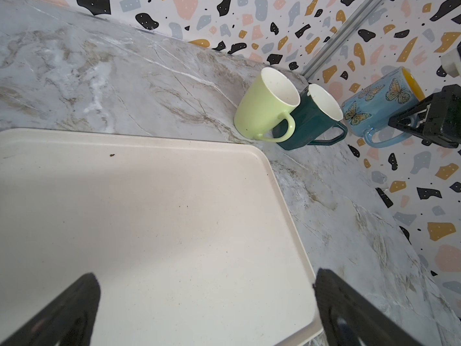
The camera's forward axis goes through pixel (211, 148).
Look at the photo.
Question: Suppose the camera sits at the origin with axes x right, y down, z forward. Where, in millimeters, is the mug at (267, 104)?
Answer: [94, -82, 349]

